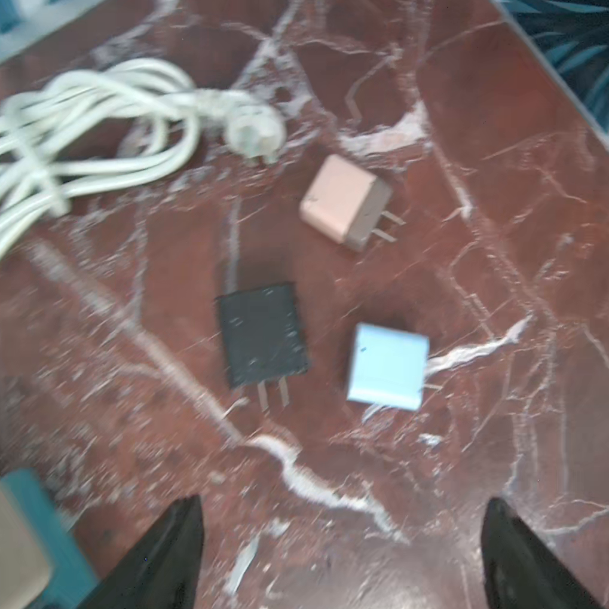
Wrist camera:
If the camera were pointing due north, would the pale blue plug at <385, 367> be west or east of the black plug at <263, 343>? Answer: East.
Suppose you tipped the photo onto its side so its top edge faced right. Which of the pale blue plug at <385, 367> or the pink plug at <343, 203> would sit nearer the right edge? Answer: The pink plug.
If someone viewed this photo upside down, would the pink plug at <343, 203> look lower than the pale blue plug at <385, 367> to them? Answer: Yes.
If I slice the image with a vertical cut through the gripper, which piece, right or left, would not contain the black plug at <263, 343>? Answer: Right.
